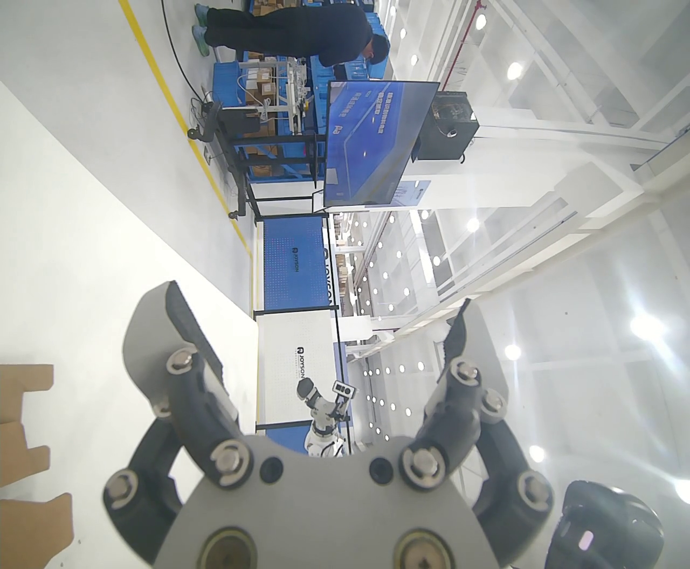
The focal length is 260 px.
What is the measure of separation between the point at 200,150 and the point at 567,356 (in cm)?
564.2

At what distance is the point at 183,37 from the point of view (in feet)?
5.71

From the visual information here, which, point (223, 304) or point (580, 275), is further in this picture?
point (580, 275)

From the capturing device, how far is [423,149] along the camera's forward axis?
3169 mm

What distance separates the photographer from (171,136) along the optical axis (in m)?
1.57

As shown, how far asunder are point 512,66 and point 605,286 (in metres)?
3.72

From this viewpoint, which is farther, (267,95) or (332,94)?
(267,95)

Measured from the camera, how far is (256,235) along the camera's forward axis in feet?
13.18

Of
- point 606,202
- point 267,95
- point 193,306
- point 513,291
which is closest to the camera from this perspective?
point 193,306

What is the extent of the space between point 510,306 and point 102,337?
19.061 ft

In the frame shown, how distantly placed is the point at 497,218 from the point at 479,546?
223.89 inches

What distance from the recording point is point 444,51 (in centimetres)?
447.8

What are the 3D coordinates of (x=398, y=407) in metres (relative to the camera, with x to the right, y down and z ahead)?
(1.852, 3.180, 6.864)

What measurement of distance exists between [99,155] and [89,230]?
45.26 inches

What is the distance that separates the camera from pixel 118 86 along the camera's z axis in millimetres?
1084

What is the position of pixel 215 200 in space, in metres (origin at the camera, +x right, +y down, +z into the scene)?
(-1.046, -0.818, 2.347)

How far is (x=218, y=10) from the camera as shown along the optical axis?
1.90 m

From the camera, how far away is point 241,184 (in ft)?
8.55

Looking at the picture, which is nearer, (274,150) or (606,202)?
(274,150)

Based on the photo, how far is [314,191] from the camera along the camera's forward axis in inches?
128.52

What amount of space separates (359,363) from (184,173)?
6.63 m

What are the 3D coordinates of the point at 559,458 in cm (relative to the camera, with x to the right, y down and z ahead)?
(366.5, 270.0, 378.7)

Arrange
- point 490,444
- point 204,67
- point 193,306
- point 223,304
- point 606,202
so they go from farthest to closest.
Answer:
1. point 606,202
2. point 204,67
3. point 223,304
4. point 193,306
5. point 490,444
